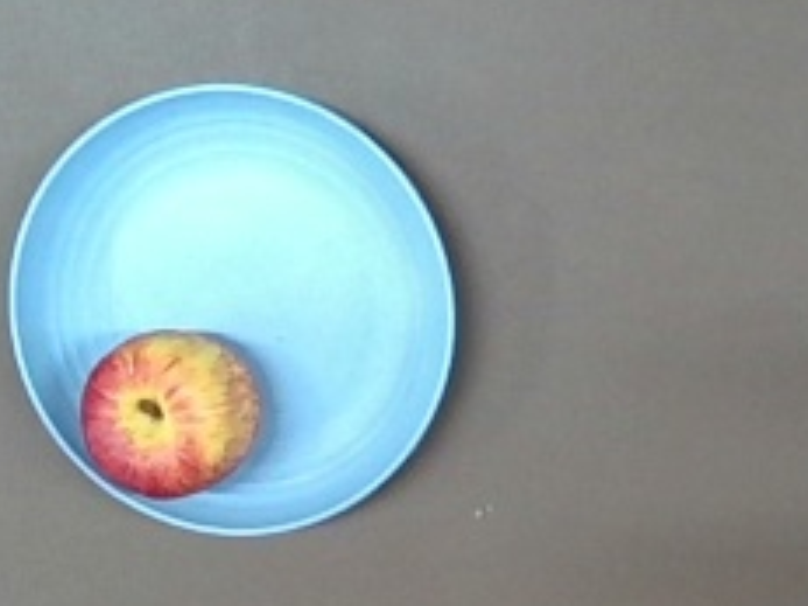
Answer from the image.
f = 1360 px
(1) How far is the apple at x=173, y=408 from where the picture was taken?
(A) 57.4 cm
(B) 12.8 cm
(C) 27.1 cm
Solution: (A) 57.4 cm
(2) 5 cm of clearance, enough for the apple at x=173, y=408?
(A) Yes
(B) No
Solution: (B) No
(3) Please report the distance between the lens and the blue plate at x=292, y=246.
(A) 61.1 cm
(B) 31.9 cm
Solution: (A) 61.1 cm
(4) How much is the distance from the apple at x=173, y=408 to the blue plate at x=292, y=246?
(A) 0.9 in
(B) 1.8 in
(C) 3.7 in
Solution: (C) 3.7 in
